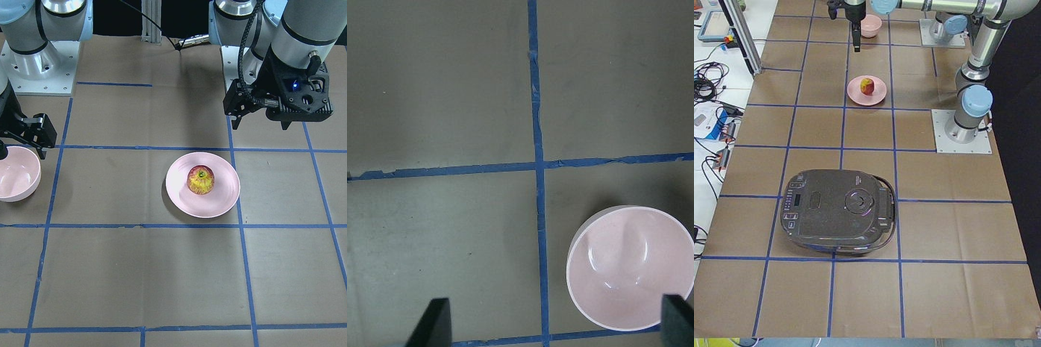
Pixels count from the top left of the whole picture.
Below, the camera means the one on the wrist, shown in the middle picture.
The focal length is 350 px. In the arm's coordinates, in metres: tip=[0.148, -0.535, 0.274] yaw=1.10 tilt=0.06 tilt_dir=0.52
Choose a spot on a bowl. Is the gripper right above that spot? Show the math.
Bowl: at (632, 266)
Where the gripper would land: (526, 198)
Error right in the picture ≈ 0.137 m
Error up in the picture ≈ -0.094 m
Picture right, in the arm's axes = (cos(yaw), sin(yaw)) = (cos(1.10), sin(1.10)) = (0.454, 0.891)
Picture up, in the arm's axes = (-sin(yaw), cos(yaw)) = (-0.891, 0.454)
Move = error right × picture right + error up × picture up = 0.137 × (0.454, 0.891) + (-0.094) × (-0.891, 0.454) = (0.146, 0.079) m
Target = tip + move = (0.148, -0.535) + (0.146, 0.079) = (0.294, -0.456) m
Length of the move = √(0.146² + 0.079²) = 0.166 m
Lined up (within 0.02 m)? 0.166 ≥ 0.02, so no
